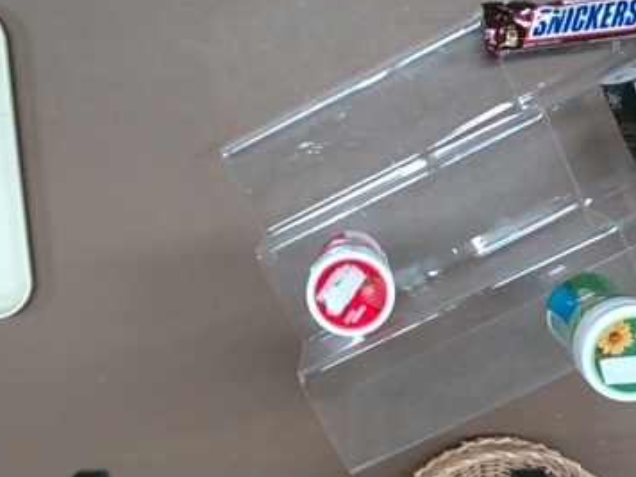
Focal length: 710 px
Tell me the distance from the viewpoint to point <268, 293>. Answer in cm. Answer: 59.6
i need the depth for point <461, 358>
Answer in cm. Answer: 54.1
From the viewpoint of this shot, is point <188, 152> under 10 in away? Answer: No
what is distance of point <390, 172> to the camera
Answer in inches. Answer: 22.1
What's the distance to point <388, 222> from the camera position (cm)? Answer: 57.5
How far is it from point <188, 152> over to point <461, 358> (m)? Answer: 0.270
